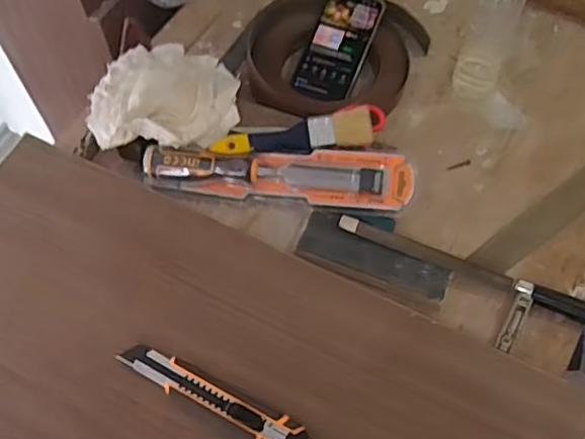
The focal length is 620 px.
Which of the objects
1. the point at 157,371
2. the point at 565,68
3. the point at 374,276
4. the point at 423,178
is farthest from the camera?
the point at 565,68

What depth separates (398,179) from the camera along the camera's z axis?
71.8 cm

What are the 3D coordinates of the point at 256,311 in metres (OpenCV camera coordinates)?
(-0.038, 0.098, 0.655)

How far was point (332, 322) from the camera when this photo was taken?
25.37 inches

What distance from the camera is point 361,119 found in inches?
28.83

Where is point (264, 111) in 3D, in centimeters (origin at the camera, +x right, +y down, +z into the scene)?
(-3.2, -12.6, 75.8)

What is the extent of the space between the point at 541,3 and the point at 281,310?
0.598m

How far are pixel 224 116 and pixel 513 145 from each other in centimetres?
36.0

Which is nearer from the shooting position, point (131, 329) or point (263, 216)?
point (131, 329)

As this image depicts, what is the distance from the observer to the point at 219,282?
0.665 m

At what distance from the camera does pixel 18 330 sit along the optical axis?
0.642m

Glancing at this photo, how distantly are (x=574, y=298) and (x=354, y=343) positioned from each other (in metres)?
0.259

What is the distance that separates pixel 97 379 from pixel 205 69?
39.0 cm

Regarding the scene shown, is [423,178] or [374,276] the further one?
[423,178]

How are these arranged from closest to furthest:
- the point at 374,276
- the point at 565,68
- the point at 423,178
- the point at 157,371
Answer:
the point at 157,371
the point at 374,276
the point at 423,178
the point at 565,68

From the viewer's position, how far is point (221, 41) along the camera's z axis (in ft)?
2.947

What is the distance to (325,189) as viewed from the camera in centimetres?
72.2

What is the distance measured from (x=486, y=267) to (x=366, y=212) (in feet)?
0.494

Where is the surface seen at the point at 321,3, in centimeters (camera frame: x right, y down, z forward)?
(4.0, -28.8, 87.2)

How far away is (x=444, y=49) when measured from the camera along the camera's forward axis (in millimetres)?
866

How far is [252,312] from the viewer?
0.655 m

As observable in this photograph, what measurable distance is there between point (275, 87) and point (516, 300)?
40.6 cm

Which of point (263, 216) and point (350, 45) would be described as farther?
point (350, 45)
